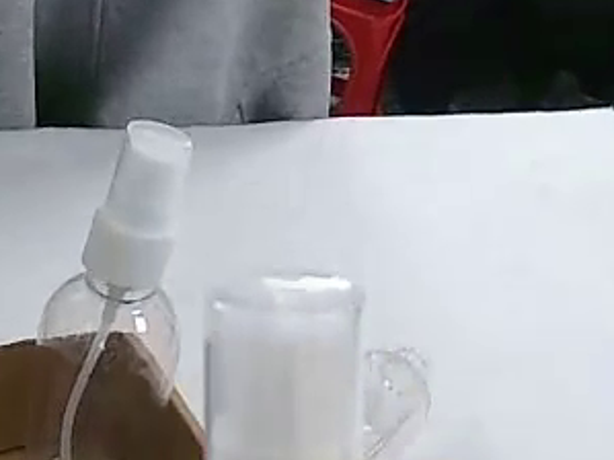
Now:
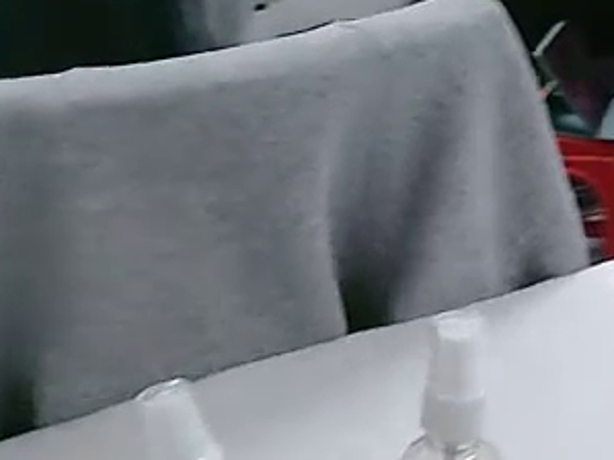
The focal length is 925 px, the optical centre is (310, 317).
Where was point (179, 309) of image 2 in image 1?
out of view
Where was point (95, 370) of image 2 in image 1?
out of view
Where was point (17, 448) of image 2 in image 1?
out of view
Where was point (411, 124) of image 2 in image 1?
out of view
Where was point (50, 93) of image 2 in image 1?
out of view
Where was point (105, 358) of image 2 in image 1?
out of view
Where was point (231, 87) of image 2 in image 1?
out of view
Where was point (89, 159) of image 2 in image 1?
out of view
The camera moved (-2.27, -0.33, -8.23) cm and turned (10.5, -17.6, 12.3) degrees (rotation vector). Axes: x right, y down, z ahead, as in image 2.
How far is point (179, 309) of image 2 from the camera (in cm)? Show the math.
In image 1: out of view, so can't triangulate
Depth by eye ≈ 58.6 cm
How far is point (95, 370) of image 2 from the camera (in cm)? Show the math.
In image 1: out of view, so can't triangulate
Depth by eye ≈ 58.4 cm
